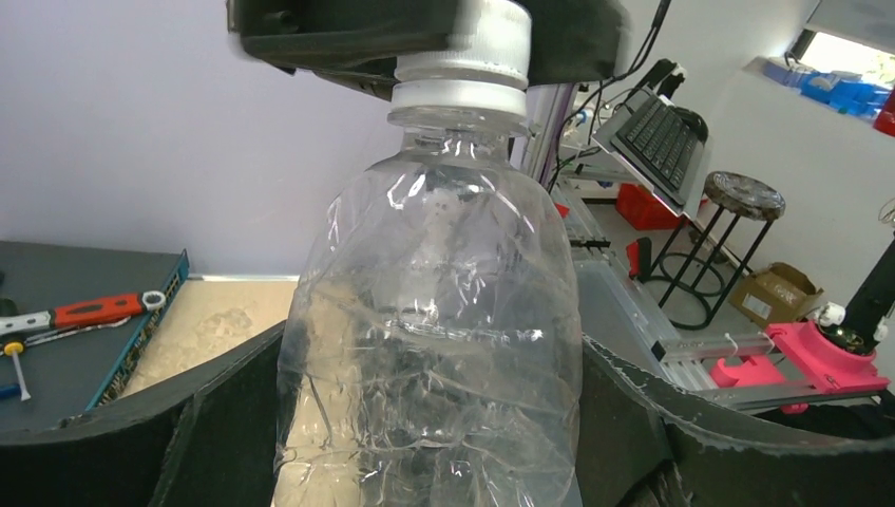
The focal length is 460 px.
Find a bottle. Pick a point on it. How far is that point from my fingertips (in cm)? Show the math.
Where the fingertips would meet: pixel (430, 331), depth ~ 14.8 cm
Bottle: pixel (430, 377), depth ~ 9.5 cm
Ahead = object depth - fingertip depth = 9.5 - 14.8 = -5.3 cm
Right of the fingertips ~ 0.2 cm
Down from the fingertips ~ 0.1 cm
Distance = sqrt(ahead**2 + right**2 + down**2) = sqrt((-5.3)**2 + 0.2**2 + 0.1**2) = 5.3 cm
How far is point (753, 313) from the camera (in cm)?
232.1
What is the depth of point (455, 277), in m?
0.094
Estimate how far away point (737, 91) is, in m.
2.626
